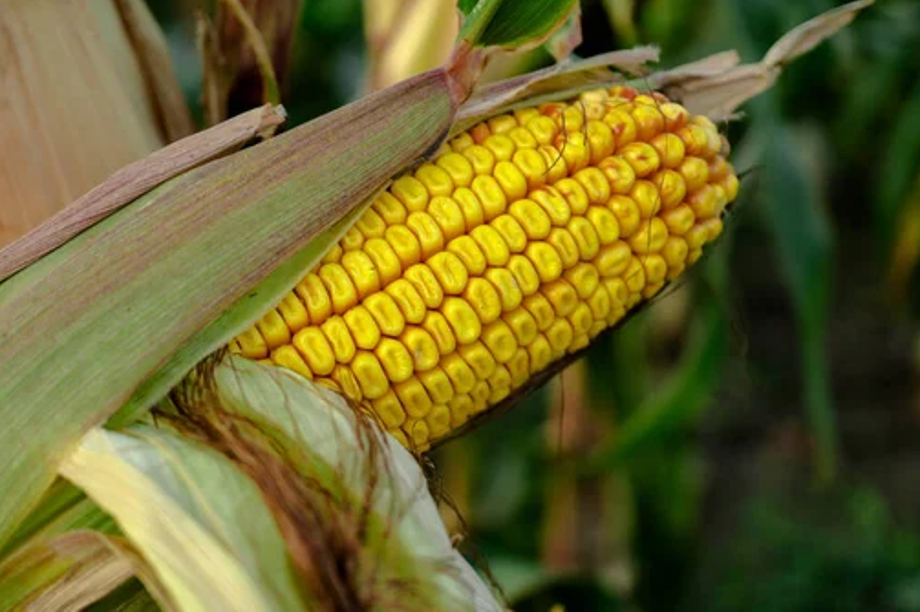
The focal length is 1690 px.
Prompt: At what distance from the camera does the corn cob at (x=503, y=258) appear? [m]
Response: It's 0.401 m away.

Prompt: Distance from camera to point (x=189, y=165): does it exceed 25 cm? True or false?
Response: True

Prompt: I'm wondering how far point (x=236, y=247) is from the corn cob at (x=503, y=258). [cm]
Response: They're about 6.3 cm apart.

